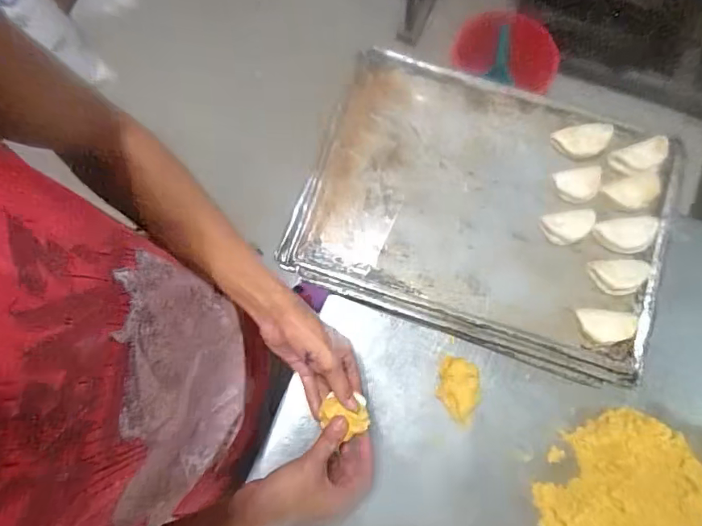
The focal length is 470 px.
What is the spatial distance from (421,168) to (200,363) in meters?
0.38

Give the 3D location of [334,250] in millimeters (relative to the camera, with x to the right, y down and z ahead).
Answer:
(-21, -16, 608)

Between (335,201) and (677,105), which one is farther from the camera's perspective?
(677,105)

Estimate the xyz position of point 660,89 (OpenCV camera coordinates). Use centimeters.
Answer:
(103.7, -58.4, 155.1)

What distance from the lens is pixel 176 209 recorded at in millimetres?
431

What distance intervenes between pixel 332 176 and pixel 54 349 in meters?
0.44

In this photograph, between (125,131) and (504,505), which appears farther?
(504,505)

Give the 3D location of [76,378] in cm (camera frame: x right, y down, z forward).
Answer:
(-14.9, 6.2, 25.9)

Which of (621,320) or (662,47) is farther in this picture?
(662,47)

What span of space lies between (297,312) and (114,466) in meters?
0.21

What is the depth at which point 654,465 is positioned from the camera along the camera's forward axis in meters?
0.54

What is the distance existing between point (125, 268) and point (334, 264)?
0.32 m

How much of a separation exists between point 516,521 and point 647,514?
0.476 feet

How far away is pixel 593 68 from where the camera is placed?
1632mm

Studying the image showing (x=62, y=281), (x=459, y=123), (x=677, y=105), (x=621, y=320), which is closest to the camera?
(x=62, y=281)

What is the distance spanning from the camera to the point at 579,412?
0.59 meters

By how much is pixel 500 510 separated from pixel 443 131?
19.56 inches

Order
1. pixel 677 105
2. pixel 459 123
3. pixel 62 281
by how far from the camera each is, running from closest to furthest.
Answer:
pixel 62 281, pixel 459 123, pixel 677 105

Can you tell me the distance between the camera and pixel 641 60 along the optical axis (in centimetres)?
152.8

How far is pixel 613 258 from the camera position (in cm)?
59.8

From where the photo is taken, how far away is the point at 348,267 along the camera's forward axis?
1.989 feet

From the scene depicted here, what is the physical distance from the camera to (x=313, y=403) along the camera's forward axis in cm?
53.1

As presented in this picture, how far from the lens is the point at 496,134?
64.4 cm
